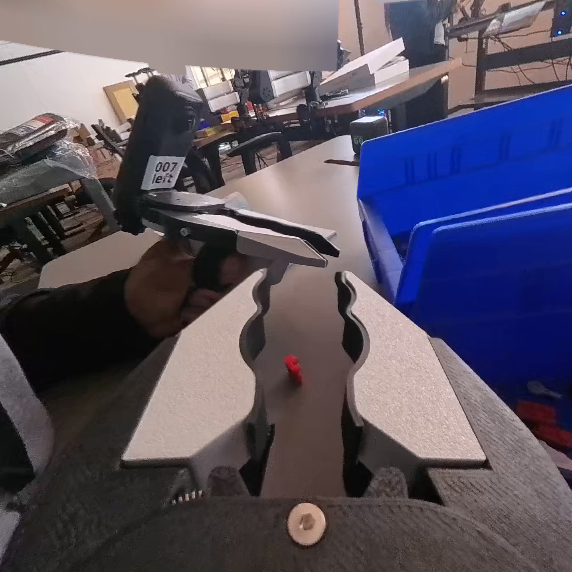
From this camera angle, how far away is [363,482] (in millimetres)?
161

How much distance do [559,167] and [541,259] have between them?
0.858 feet

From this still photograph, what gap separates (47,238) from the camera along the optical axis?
3.251 m

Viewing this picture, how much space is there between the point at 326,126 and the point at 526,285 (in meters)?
1.416

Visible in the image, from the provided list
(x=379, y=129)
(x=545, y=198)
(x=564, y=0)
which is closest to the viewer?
(x=545, y=198)

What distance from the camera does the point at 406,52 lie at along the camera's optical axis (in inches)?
74.06

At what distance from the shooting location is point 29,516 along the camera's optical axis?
58 millimetres

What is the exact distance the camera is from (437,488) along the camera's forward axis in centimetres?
5.6

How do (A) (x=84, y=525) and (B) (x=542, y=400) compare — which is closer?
(A) (x=84, y=525)

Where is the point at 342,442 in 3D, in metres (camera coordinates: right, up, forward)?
(0.035, -0.092, 0.182)

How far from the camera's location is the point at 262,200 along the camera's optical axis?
2.001 feet

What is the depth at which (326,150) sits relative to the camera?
793mm

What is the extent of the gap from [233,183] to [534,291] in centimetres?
71.0

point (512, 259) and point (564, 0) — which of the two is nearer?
point (512, 259)

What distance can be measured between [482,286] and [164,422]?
0.499 feet

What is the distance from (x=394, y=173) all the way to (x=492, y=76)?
379.6 centimetres

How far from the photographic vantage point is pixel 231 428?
2.67 inches

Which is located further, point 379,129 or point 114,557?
point 379,129

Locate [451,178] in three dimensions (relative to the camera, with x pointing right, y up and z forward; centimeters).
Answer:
(17.6, 11.2, 33.2)

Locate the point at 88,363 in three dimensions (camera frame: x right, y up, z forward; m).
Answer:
(-0.190, -0.076, 0.326)

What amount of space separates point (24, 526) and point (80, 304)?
0.960 ft

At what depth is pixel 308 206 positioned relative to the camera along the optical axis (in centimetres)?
52.0

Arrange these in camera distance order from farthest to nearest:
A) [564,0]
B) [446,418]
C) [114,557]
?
[564,0], [446,418], [114,557]
